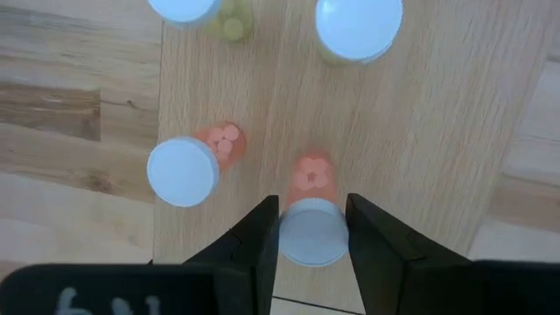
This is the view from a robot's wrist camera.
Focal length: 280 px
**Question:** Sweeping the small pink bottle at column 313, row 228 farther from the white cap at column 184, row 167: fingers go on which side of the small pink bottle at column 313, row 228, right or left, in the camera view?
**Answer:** Left.

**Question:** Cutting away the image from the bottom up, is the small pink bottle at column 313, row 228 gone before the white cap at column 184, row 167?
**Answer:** Yes.

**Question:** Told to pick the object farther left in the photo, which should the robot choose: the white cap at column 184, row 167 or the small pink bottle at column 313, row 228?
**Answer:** The white cap.

